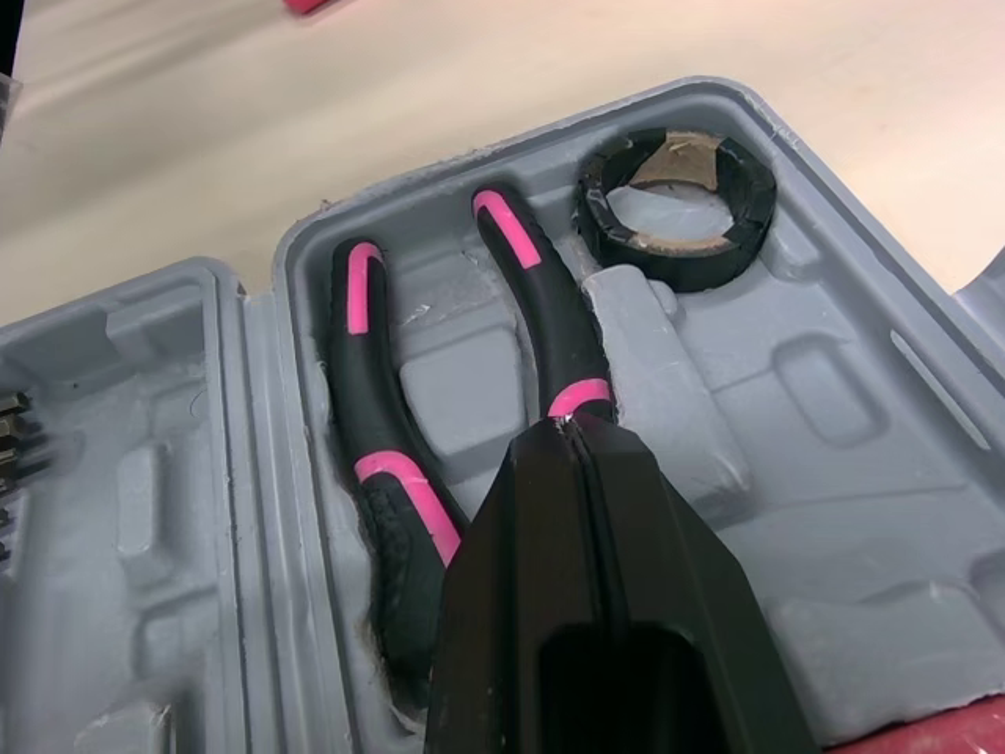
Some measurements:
The physical width of the tape roll comes out to 4.2 cm.
